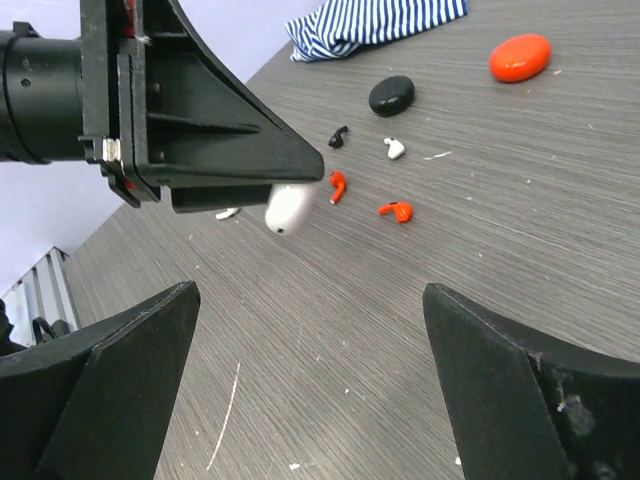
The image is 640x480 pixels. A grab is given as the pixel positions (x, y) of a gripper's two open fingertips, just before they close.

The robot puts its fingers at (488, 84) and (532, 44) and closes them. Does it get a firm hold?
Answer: Yes

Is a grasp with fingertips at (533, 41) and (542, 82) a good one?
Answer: Yes

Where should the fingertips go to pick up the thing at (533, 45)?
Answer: [[478, 77], [564, 52]]

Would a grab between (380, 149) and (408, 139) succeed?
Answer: Yes

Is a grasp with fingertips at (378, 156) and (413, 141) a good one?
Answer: Yes

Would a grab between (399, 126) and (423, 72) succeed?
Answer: No

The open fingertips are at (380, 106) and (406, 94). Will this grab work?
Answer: No

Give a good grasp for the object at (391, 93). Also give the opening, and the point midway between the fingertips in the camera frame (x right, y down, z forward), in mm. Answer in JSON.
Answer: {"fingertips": [[363, 115], [425, 85]], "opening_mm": 70, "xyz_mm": [84, -153, 417]}

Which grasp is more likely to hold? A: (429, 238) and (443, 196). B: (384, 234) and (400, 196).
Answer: B

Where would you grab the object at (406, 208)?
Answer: [[391, 246], [399, 188]]

